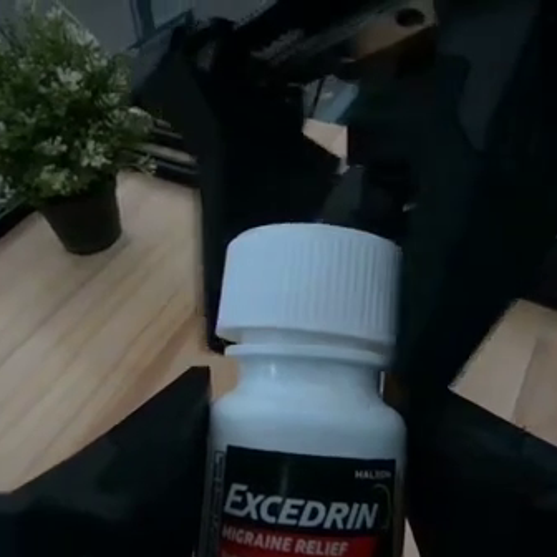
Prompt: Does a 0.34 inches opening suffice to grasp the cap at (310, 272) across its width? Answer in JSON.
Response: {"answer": false}

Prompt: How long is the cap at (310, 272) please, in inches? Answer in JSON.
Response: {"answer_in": 1.2}

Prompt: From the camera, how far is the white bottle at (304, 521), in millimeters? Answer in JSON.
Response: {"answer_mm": 78}

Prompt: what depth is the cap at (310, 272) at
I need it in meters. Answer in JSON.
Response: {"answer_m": 0.088}

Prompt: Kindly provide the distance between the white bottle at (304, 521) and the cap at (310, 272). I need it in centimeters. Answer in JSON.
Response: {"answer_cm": 3.8}

